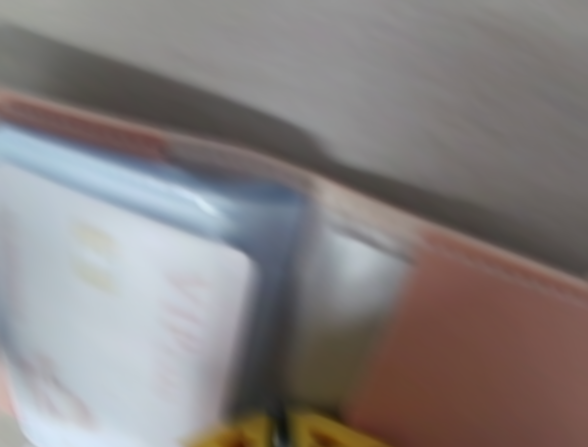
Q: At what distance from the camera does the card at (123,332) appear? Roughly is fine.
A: 0.08 metres
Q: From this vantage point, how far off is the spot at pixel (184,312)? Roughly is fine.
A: 0.07 metres
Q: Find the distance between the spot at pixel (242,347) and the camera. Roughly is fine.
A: 0.07 metres
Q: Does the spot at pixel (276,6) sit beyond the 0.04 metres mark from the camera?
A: Yes
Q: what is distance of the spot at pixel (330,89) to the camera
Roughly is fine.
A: 0.07 metres
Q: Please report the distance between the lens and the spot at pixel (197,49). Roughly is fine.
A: 0.07 metres
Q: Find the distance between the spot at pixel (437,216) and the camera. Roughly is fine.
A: 0.07 metres
